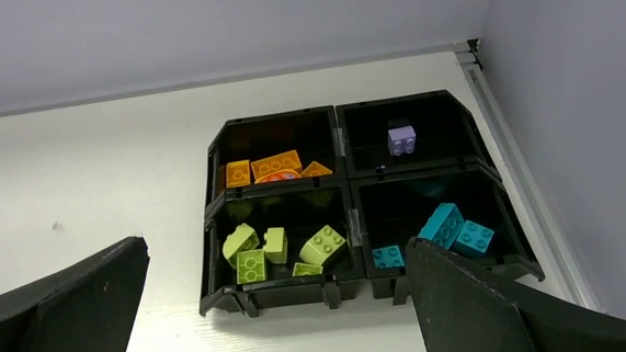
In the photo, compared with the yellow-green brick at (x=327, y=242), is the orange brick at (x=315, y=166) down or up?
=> up
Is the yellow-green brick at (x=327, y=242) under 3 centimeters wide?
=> nope
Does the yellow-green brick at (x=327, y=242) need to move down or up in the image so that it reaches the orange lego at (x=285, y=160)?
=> up
